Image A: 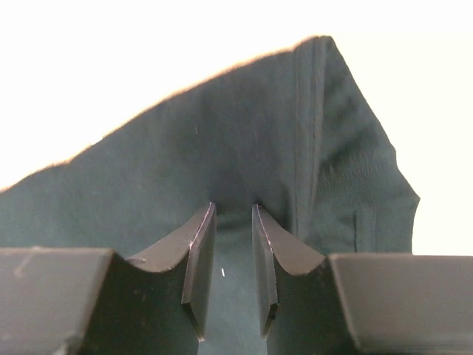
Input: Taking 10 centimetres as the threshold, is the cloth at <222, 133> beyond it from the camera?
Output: Yes
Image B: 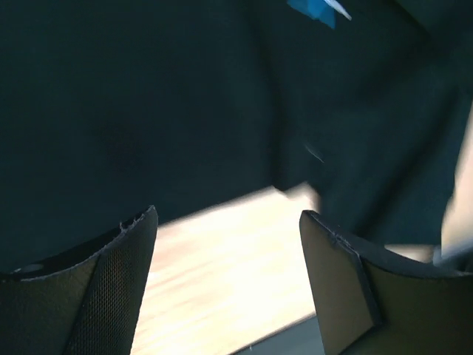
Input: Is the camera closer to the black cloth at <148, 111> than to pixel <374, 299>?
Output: No
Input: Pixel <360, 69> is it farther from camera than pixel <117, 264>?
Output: Yes
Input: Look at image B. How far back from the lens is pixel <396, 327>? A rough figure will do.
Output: Maybe 7 centimetres.
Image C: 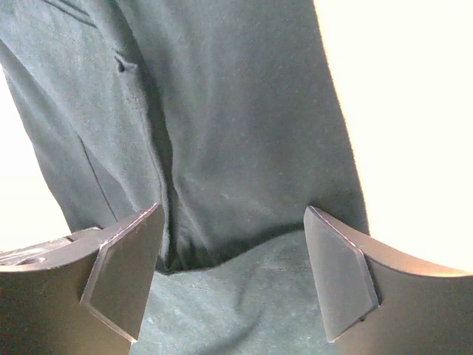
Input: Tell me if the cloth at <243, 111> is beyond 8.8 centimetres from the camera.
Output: Yes
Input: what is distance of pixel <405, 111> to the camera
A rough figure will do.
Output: Depth: 12 centimetres.
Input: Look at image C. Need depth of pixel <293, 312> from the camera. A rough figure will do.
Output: Somewhere near 18 centimetres.
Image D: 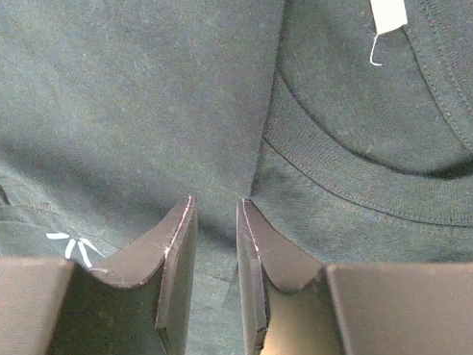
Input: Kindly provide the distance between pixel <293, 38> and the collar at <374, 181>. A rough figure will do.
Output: About 7 centimetres, straight-line.
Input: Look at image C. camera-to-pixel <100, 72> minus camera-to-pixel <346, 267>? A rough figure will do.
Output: 9 centimetres farther.
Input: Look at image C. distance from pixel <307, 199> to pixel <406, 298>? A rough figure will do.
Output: About 9 centimetres apart.
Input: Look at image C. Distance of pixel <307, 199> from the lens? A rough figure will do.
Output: The camera is 15 centimetres from pixel <307, 199>.
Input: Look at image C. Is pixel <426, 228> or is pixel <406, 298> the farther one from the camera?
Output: It's pixel <426, 228>.
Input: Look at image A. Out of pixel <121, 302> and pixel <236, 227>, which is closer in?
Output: Pixel <121, 302> is closest.
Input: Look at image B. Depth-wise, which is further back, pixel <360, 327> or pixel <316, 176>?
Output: Pixel <316, 176> is further away.
